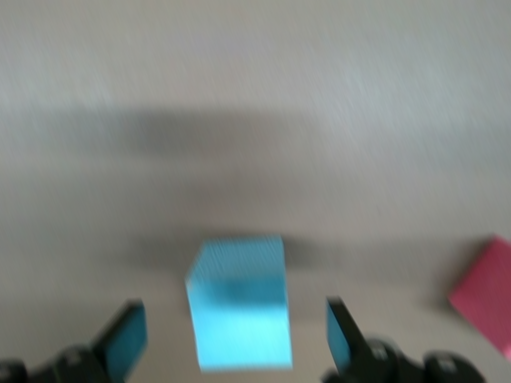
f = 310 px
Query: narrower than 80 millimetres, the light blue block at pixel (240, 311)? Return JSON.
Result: {"value": true}
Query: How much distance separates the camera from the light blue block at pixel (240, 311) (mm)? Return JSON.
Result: {"value_mm": 174}
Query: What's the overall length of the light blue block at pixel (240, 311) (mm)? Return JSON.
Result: {"value_mm": 82}
